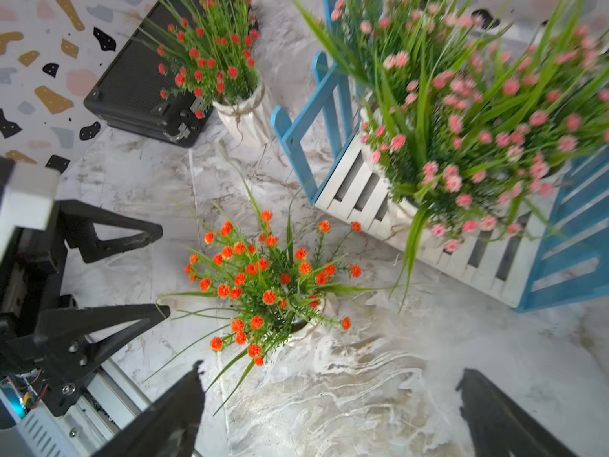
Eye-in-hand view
[request] Shift needed to aim at the red-flowered plant located at <203, 46>, excluding any forward motion? I need it in m.
[reply] 0.159m to the left and 0.134m up in the gripper frame.
[request] remaining gripper advance to the red-flowered plant located at <203, 46>? I need it in m.
[reply] Around 0.313m to go.
